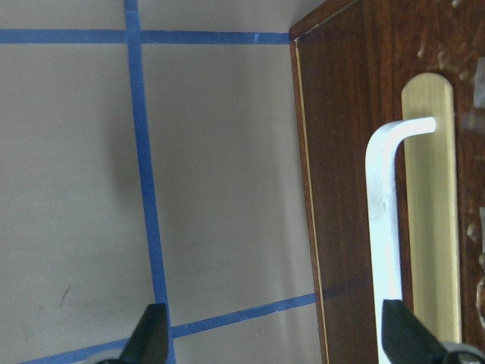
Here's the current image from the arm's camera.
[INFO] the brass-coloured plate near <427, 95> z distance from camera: 169 mm
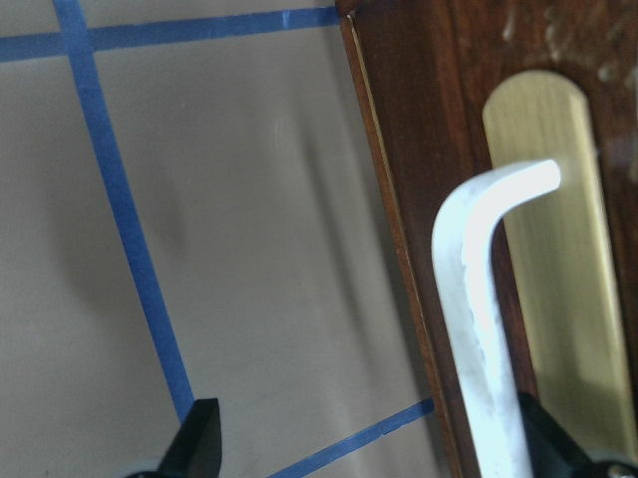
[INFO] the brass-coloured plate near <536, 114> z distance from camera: 140 mm
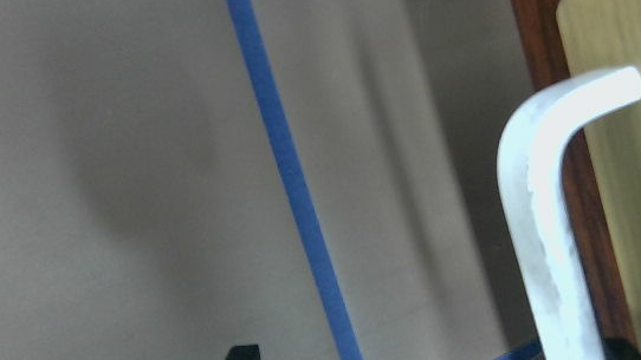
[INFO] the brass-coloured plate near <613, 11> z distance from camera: 148 mm
